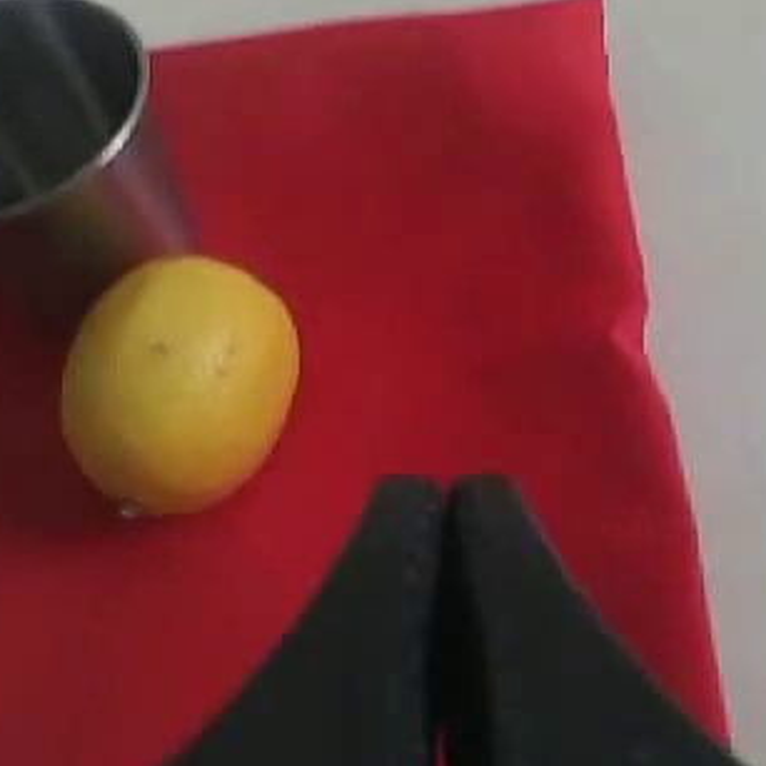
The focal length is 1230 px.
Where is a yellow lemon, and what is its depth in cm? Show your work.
Position in the image: (183, 355)
Edges: (135, 512), (218, 264)
Size in pixels = √((218 - 135)² + (512 - 264)²) = 262 px
Actual size ≈ 6.3 cm
Depth = focal length · actual size / size in pixels = 1230 · 6.3 / 262 = 29.6 cm
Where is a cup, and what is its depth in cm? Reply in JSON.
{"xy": [1, 135], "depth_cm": 35.8}
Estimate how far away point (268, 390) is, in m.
0.303
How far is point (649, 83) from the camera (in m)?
0.387
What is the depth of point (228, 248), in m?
0.361
